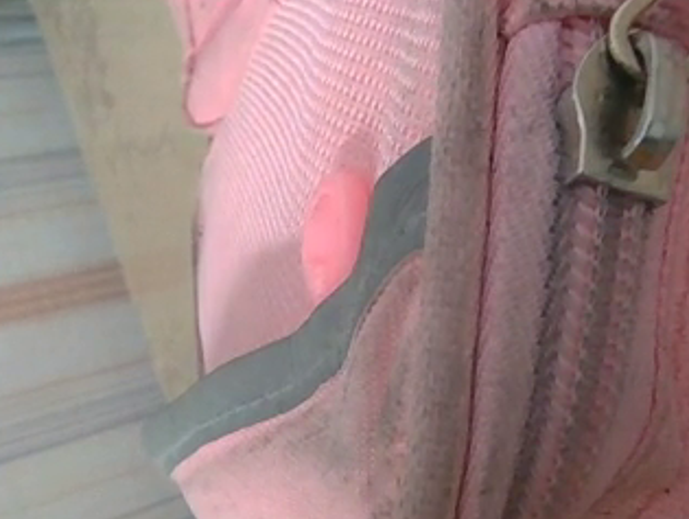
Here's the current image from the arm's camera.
The range from the camera to point (609, 373) is 6.9 cm.
The extra depth of point (101, 482) over point (633, 452) is 61.0 cm.
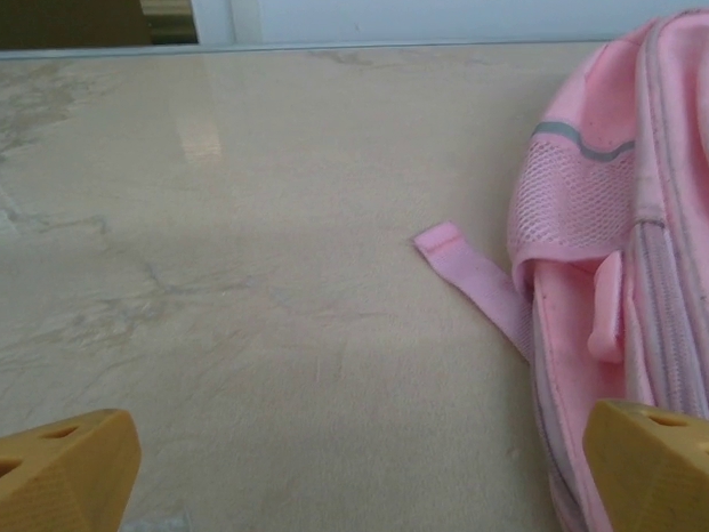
The range from the camera to point (418, 97) is 33.0 cm.
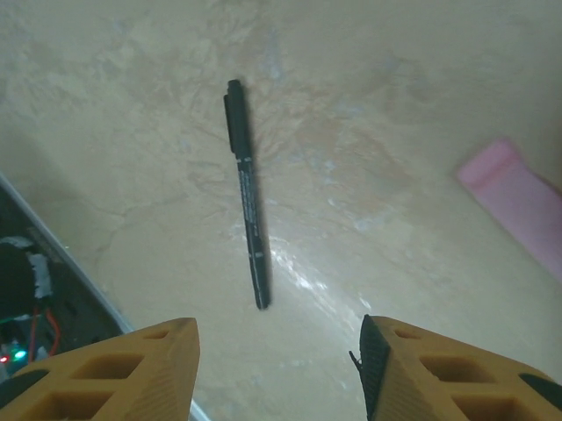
The range from the camera to point (89, 317) is 27.2 cm.
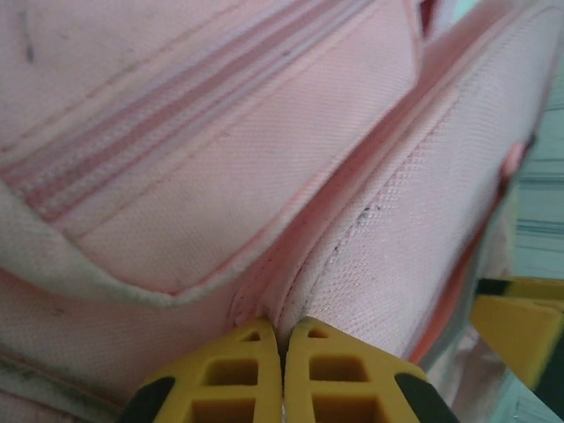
The range from the camera to point (523, 266) is 55.3 cm.
